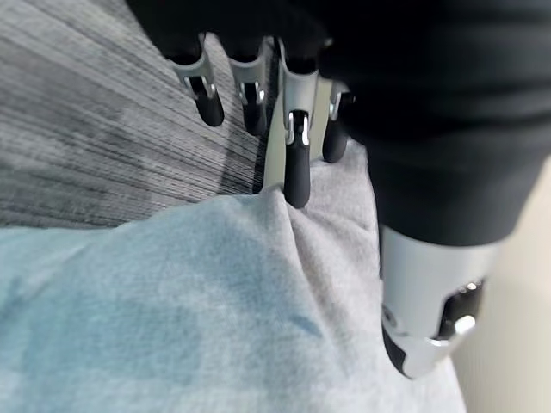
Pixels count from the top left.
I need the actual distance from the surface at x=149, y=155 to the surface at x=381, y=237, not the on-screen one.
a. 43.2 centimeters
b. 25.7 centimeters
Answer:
a.
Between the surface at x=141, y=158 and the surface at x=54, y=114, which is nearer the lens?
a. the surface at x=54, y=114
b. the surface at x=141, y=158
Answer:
a.
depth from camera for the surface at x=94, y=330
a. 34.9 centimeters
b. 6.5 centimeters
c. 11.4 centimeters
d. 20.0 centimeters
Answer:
c.
